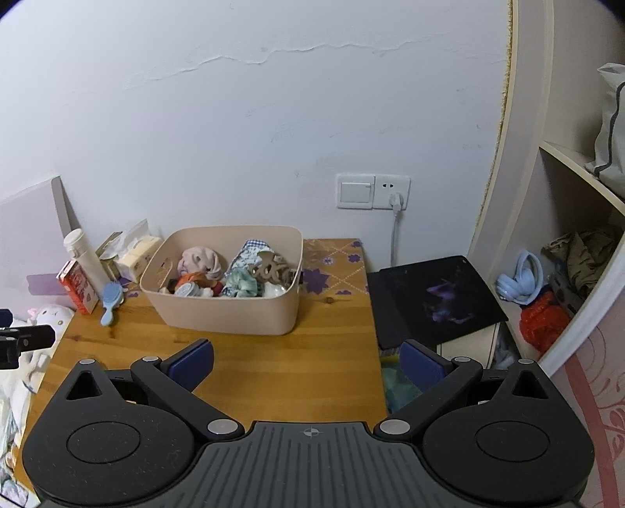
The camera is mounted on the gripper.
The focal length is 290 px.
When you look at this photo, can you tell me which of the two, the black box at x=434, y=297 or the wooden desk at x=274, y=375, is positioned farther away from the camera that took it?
the black box
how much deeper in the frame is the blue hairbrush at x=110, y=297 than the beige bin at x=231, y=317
106 mm
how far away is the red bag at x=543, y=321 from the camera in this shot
587 mm
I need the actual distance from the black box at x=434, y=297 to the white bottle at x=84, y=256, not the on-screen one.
827 mm
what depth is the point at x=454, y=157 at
569 mm
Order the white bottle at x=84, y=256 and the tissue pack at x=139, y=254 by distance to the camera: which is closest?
the white bottle
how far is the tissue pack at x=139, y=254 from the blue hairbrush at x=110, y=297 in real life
127 mm
